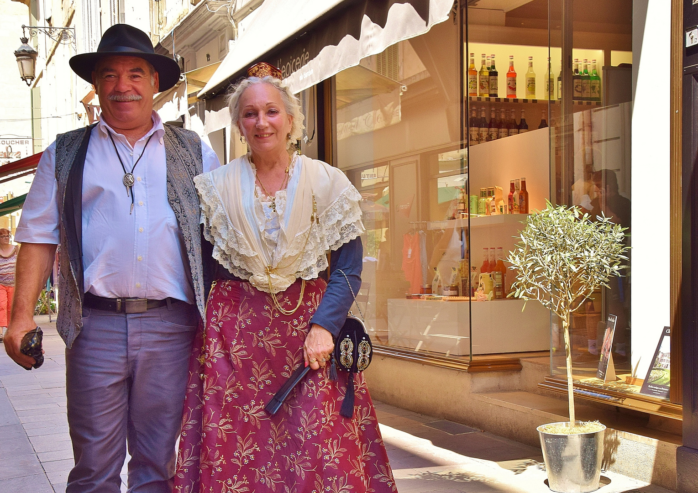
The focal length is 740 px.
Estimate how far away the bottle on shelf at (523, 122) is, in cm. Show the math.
Endpoints: (522, 108), (523, 132)
True size ≈ 22.6 cm
Apparent size = √((523 − 522)² + (132 − 108)²) = 24 px
Distance = focal length × true size / apparent size = 740 × 22.6 / 24 = 696.8 cm
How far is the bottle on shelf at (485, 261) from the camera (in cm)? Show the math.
Endpoints: (483, 247), (486, 272)
True size ≈ 22.0 cm
Apparent size = √((486 − 483)² + (272 − 247)²) = 25 px
Distance = focal length × true size / apparent size = 740 × 22.0 / 25 = 651.2 cm
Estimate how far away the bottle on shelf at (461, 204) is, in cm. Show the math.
Endpoints: (462, 188), (461, 218)
True size ≈ 25.6 cm
Apparent size = √((462 − 461)² + (218 − 188)²) = 30 px
Distance = focal length × true size / apparent size = 740 × 25.6 / 30 = 631.5 cm
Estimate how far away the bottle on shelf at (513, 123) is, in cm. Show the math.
Endpoints: (511, 108), (513, 135)
True size ≈ 25.0 cm
Apparent size = √((513 − 511)² + (135 − 108)²) = 27 px
Distance = focal length × true size / apparent size = 740 × 25.0 / 27 = 685.2 cm
